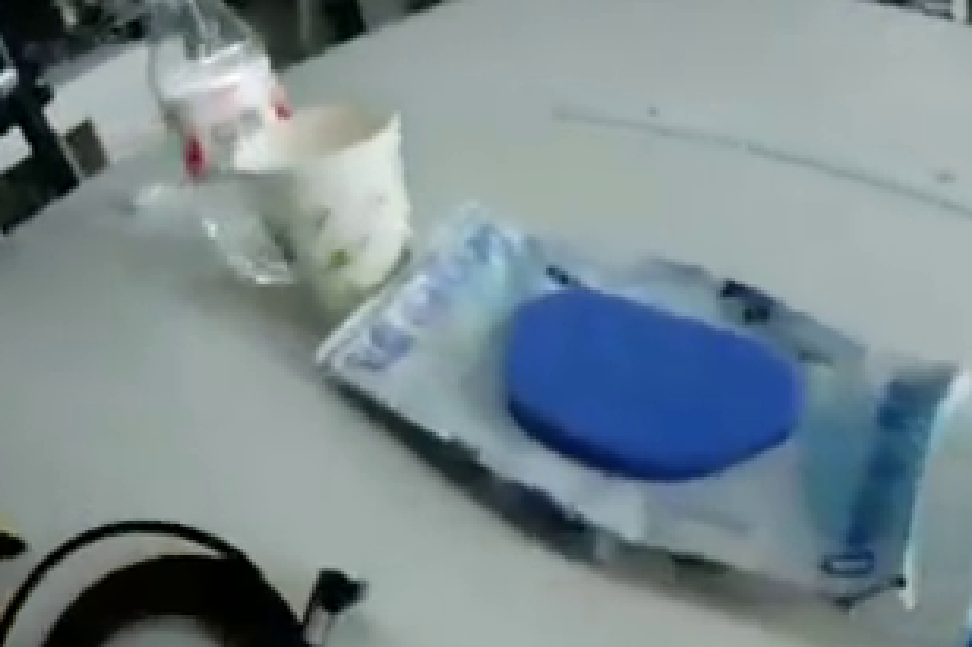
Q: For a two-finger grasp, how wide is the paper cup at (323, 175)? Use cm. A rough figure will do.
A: 6 centimetres
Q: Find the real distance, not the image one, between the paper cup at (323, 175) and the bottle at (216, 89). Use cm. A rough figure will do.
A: 8 centimetres
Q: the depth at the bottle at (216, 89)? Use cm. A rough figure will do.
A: 26 centimetres
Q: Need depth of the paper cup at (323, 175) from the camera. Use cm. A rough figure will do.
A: 23 centimetres
